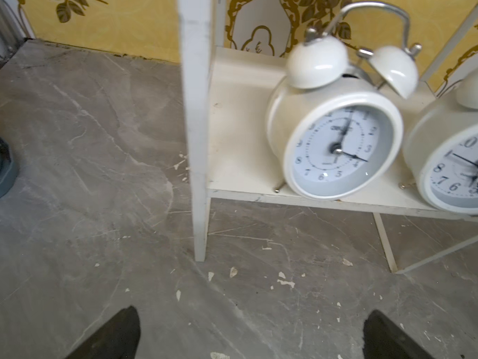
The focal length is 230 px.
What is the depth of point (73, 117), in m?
0.405
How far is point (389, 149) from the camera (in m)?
0.148
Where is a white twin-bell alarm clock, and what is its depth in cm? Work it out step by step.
Position in the image: (333, 123)
Opposite edges: (280, 82), (400, 114)
Apparent span = √((400 − 280)² + (114 − 82)²) = 124 px
Real span ≈ 7.2 cm
Depth = focal length × real span / apparent span = 230 × 7.2 / 124 = 13.4 cm
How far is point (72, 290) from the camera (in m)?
0.270
